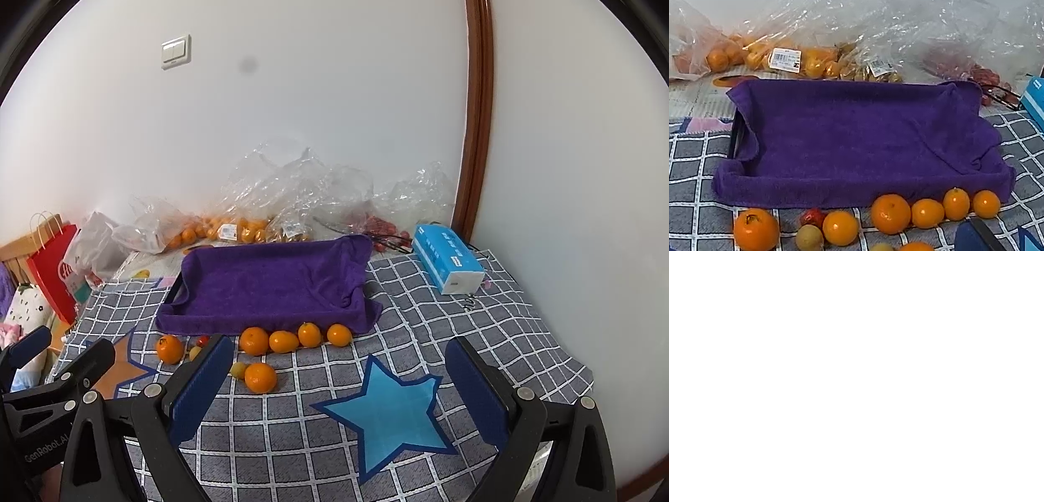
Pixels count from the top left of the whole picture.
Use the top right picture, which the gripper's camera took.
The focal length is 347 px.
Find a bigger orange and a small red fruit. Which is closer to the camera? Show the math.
Bigger orange: at (756, 231), depth ≈ 29.4 cm
Small red fruit: at (812, 216), depth ≈ 32.5 cm
Depths: 29.4 < 32.5
Answer: bigger orange
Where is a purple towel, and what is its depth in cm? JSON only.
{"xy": [863, 136], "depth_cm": 45.8}
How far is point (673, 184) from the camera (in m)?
0.37
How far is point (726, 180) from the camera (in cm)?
33.9
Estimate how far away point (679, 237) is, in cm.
30.9
